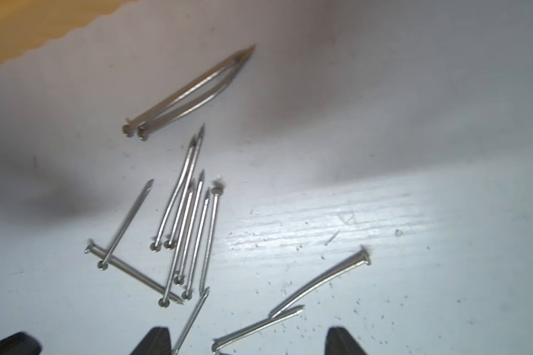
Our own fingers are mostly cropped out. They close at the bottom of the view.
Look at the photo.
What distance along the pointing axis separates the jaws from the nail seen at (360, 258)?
5.3 cm
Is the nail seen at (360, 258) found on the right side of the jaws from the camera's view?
Yes
